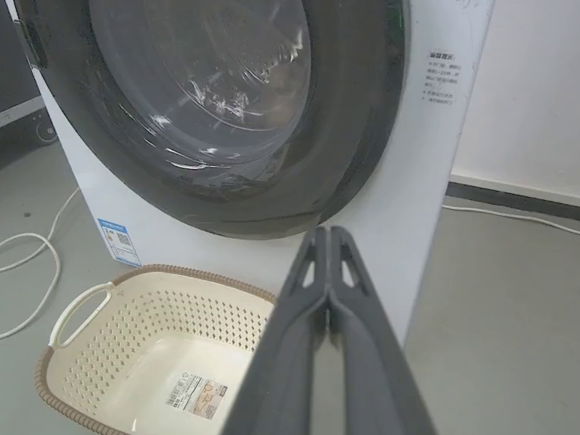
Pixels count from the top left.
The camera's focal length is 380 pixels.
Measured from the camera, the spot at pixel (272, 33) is 42.1 centimetres away.
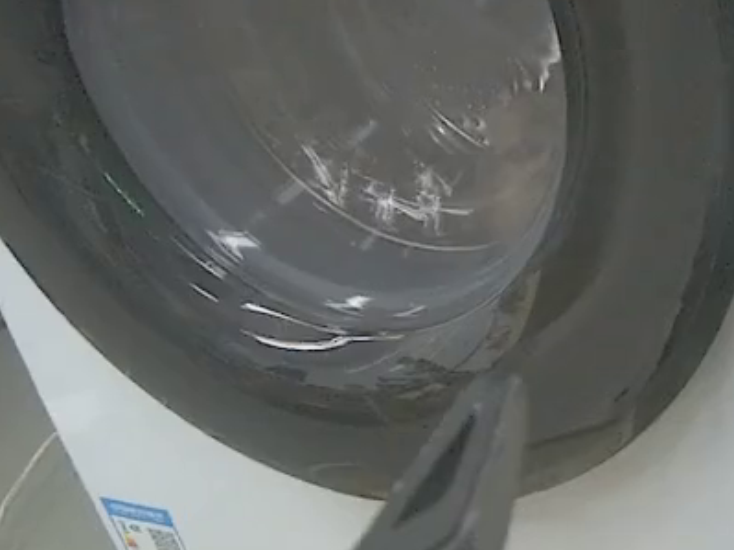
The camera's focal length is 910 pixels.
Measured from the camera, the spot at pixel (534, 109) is 46.7 centimetres away.
